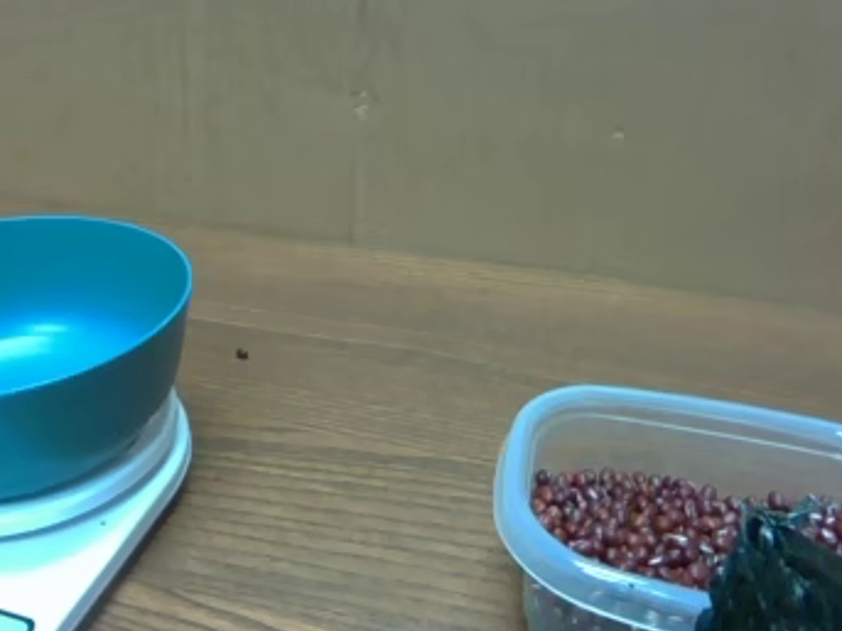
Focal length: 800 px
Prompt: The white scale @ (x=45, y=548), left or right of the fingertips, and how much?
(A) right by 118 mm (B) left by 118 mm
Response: B

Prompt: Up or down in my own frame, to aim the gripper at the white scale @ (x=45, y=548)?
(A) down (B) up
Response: A

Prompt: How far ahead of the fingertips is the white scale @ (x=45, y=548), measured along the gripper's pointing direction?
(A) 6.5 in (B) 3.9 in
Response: A

